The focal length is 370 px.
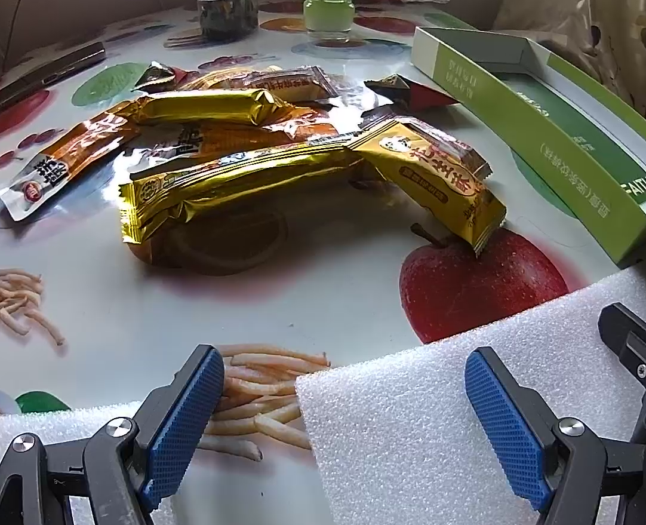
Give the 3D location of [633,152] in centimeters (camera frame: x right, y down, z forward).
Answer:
(27.1, -9.6, 22.5)

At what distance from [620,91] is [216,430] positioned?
776 millimetres

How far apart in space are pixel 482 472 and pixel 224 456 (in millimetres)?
82

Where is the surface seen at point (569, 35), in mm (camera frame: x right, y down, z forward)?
(492, -459, 510)

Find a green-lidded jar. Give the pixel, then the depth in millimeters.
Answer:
[329, 7], 308 millimeters

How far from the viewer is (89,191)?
0.176 metres

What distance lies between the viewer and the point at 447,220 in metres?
0.158

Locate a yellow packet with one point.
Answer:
(440, 183)

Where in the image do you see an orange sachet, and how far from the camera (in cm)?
[64,162], 18.3 cm

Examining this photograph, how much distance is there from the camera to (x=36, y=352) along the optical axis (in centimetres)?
11.8

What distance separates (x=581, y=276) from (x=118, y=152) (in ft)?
0.894

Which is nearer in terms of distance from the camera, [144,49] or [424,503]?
[424,503]

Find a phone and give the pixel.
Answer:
(46,79)

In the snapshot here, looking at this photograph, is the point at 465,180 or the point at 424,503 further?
the point at 465,180

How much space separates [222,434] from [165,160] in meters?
0.143

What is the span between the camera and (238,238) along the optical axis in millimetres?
159

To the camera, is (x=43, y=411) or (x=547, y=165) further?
(x=547, y=165)

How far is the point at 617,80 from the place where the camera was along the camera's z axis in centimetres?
45.1

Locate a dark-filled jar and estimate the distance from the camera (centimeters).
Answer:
[228, 10], 31.5 centimeters

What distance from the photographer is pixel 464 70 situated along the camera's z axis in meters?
0.227

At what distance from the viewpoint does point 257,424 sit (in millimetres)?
111

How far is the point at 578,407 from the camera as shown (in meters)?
0.105
